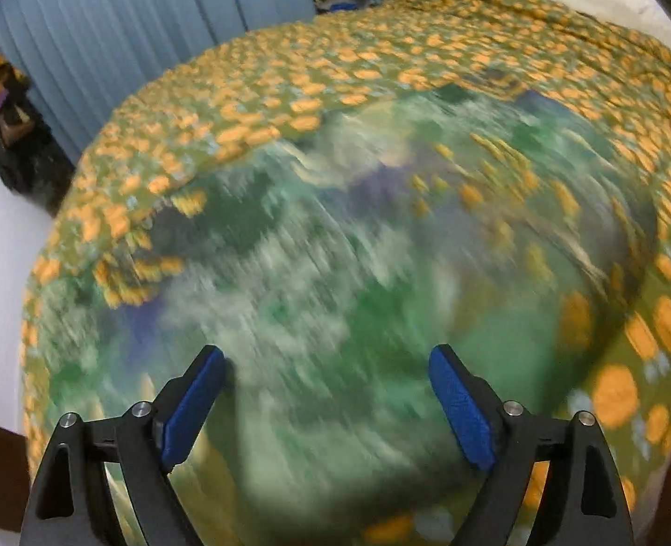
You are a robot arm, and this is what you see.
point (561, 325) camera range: 106 mm.
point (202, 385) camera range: 90 mm.
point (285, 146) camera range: 225 mm.
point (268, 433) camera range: 109 mm.
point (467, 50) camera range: 496 mm.
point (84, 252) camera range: 305 mm.
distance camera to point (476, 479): 82 mm.
